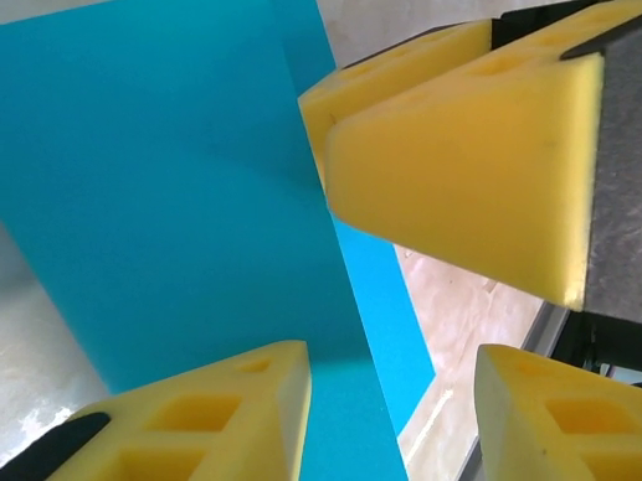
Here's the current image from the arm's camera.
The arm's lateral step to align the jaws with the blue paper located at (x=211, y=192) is 0.033 metres left.
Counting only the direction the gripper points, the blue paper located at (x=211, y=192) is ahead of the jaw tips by 0.009 metres.
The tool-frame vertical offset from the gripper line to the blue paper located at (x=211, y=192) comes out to 0.032 metres up.
